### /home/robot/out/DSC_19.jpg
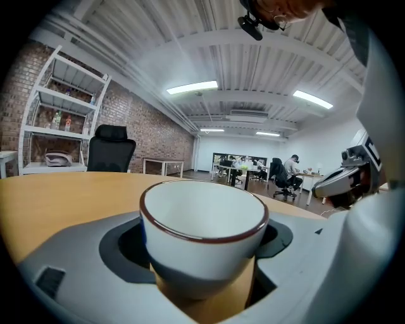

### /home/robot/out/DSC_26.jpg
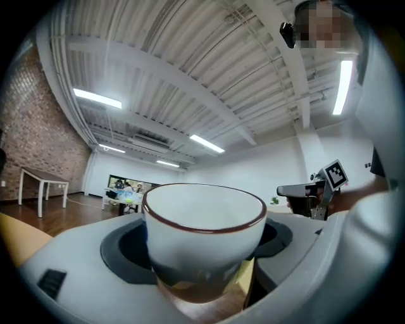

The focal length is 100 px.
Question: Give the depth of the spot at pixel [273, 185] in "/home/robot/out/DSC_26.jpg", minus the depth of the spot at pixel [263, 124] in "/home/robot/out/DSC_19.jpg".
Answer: -144 centimeters

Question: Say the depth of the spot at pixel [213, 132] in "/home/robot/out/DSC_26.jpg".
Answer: 296 centimeters

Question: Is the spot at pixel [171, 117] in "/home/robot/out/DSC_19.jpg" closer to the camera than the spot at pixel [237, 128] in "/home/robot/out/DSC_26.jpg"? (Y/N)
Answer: N

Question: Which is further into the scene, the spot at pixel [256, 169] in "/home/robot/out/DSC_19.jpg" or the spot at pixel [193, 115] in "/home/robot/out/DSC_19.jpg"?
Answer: The spot at pixel [193, 115] in "/home/robot/out/DSC_19.jpg"

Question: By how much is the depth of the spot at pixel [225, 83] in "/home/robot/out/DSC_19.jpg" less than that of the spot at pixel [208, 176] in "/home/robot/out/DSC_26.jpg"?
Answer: 219 centimeters

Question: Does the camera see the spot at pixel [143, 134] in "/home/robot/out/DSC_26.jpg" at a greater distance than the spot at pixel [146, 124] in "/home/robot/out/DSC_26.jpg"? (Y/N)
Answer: Y

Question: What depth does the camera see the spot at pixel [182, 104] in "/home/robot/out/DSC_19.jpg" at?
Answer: 346 centimeters

